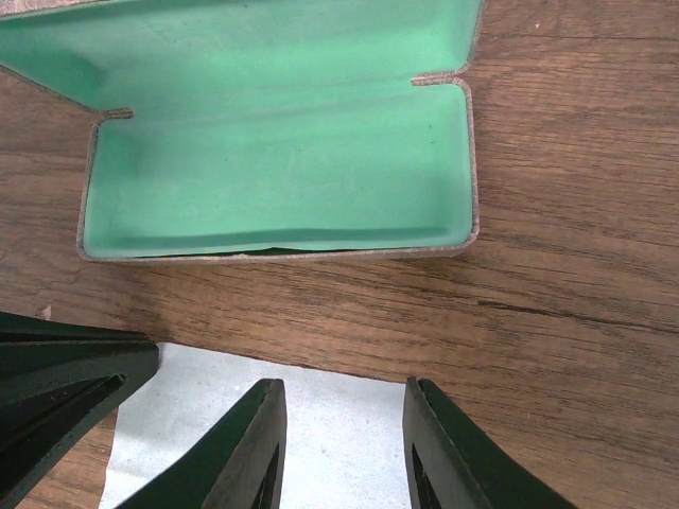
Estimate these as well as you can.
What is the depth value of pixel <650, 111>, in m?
Pixel <650, 111> sits about 0.154 m away.

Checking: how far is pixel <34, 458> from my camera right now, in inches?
5.3 in.

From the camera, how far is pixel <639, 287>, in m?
I'd estimate 0.143 m.

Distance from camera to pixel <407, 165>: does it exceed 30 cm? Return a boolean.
false

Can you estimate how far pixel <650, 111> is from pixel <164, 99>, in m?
I'd say 0.192 m.

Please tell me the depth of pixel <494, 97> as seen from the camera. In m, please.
Roughly 0.167 m from the viewpoint.

